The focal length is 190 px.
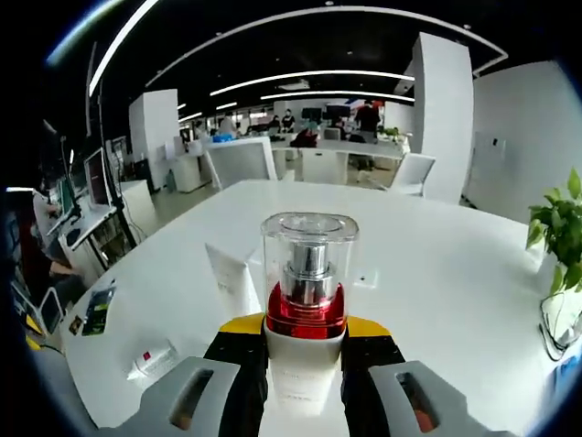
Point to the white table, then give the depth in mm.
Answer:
(437, 273), 337 mm

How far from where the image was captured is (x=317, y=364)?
0.073m

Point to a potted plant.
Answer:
(561,245)

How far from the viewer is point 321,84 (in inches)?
182.03

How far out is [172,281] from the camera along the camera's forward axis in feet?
1.226

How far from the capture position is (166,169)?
145.38 inches

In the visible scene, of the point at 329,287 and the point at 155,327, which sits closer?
the point at 329,287

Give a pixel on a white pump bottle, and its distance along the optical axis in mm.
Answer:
(307,300), 73 mm

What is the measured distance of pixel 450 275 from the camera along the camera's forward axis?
32.3 cm

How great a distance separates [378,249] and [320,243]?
0.431m

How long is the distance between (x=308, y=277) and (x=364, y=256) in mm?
393

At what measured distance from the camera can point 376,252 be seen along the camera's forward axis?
43.1 cm

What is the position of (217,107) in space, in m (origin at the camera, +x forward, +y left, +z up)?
(5.080, 2.359, 3.501)

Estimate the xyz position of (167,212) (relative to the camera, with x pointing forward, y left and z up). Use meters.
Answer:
(2.670, 1.985, 0.126)

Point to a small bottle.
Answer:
(154, 360)

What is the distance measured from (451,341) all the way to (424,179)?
1.546 metres

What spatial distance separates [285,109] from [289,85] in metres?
0.766

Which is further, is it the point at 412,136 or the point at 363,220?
the point at 412,136

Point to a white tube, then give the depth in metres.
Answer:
(305, 372), 0.074 metres

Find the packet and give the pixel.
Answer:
(97, 311)

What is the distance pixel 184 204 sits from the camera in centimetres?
284.8

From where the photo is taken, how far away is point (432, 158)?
3.869ft

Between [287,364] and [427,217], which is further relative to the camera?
[427,217]
